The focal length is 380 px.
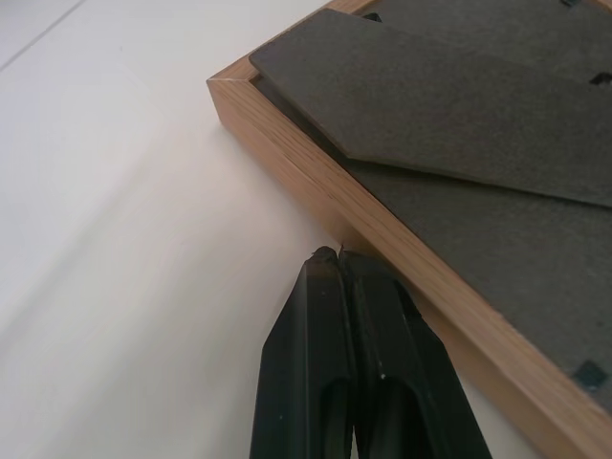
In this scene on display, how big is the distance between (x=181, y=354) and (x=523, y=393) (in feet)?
0.258

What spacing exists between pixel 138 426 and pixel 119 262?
4.5 cm

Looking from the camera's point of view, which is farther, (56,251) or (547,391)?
(56,251)

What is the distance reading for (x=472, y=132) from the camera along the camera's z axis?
0.090m

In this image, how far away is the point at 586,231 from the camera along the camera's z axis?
0.271ft

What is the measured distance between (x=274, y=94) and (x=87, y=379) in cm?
9.1

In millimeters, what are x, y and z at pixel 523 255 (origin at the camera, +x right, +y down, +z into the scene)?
(47, 5, 81)

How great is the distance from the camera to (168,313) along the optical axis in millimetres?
103

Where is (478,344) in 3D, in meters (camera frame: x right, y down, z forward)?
(0.034, 0.022, 0.073)

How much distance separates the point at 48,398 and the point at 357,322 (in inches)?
3.35

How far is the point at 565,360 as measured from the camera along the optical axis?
0.238 feet

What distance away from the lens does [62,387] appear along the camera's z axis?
0.096 meters

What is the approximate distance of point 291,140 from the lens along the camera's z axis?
0.313ft

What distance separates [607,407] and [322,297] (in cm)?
5.7

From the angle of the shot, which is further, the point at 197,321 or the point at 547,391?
the point at 197,321

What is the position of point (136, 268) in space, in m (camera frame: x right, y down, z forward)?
(-0.049, 0.011, 0.108)

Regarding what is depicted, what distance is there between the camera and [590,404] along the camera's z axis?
7.0 cm

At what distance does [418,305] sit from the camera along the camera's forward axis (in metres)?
0.082

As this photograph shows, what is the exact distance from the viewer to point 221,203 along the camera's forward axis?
115mm
